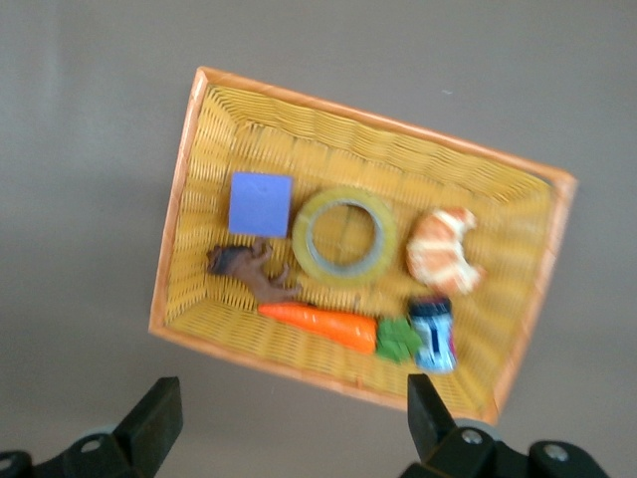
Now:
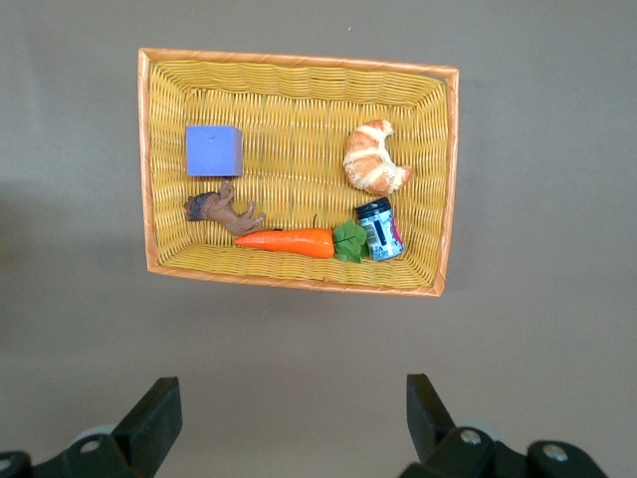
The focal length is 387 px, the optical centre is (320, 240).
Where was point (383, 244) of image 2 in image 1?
[436, 357]
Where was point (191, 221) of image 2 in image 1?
[211, 274]
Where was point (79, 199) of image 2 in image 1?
[80, 216]
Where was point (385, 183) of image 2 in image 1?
[455, 287]
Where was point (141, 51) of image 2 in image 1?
[201, 70]
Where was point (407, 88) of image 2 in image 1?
[505, 181]
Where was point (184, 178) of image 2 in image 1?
[214, 222]
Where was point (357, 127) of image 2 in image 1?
[434, 211]
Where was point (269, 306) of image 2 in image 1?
[280, 387]
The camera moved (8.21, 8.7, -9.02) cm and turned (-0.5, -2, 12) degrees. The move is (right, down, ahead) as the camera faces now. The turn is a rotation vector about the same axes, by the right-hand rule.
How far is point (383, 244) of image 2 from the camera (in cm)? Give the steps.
In image 1: (436, 357)
Lens distortion: small
Without the rotation = (436, 357) rotated by (0.5, 2, -12) degrees = (472, 326)
Shift in x = 472 − 383 = 89 px
Pixels from centre = 472 − 320 = 152 px
Depth = (focal length × move right − pixels from centre × move ahead) / shift = (387 × 8.21 − 152 × (-9.02)) / 89 = (3177.27 − (-1371.04)) / 89 = 4548.31 / 89 = 51.1 cm
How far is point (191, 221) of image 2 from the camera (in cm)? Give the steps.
In image 1: (211, 274)
Lens distortion: small
Without the rotation = (211, 274) rotated by (0.5, 2, -12) degrees = (234, 291)
Shift in y = 291 − 221 = 70 px
Pixels from centre = 291 − 240 = 51 px
Depth = (focal length × move down − pixels from centre × move ahead) / shift = (387 × 8.7 − 51 × (-9.02)) / 70 = (3366.9 − (-460.02)) / 70 = 3826.92 / 70 = 54.7 cm
